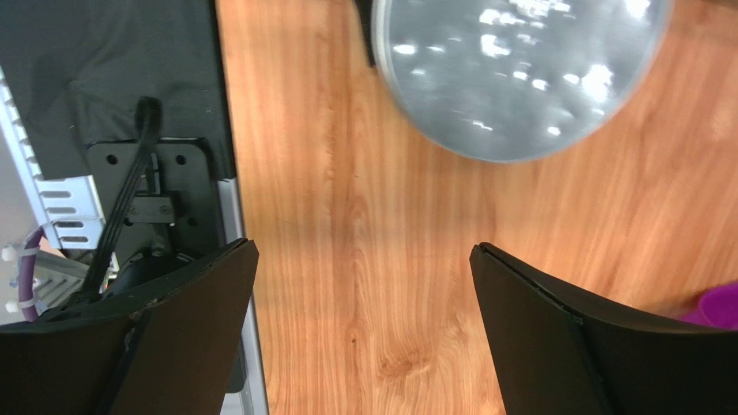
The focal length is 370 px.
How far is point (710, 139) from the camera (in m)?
0.226
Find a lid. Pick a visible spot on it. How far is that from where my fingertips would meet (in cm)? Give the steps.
Where the fingertips would meet: at (362, 249), depth ≈ 14.9 cm
Lid: at (519, 70), depth ≈ 11.4 cm
Ahead = object depth - fingertip depth = 11.4 - 14.9 = -3.5 cm
Right of the fingertips ≈ 4.9 cm
Down from the fingertips ≈ -5.9 cm
Straight-line distance = sqrt(ahead^2 + right^2 + down^2) = sqrt((-3.5)^2 + 4.9^2 + (-5.9)^2) = 8.4 cm
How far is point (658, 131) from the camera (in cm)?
22.4
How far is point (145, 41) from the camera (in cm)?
19.8
